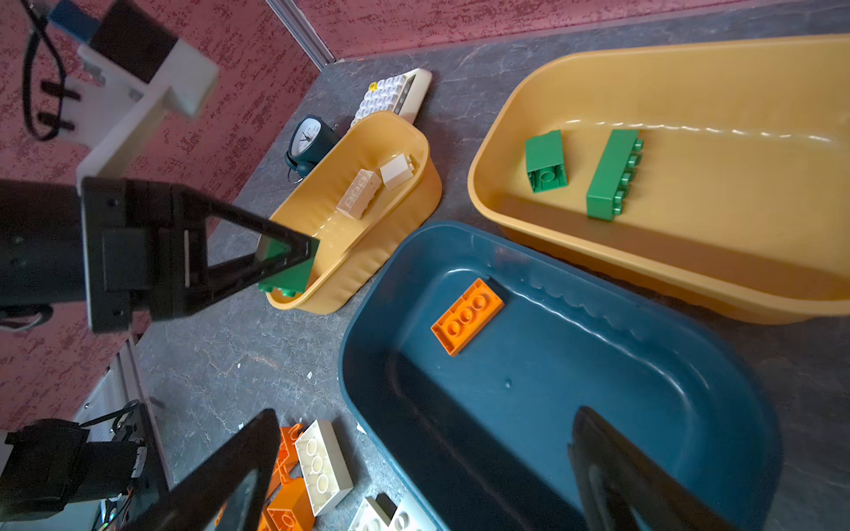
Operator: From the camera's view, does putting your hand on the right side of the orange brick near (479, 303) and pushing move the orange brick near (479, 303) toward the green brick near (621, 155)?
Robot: no
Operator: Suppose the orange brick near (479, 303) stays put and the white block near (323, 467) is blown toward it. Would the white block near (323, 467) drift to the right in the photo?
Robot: yes
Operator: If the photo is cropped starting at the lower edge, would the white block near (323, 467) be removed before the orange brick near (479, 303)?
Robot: yes
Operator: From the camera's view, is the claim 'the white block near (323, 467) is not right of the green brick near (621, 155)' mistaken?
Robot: no
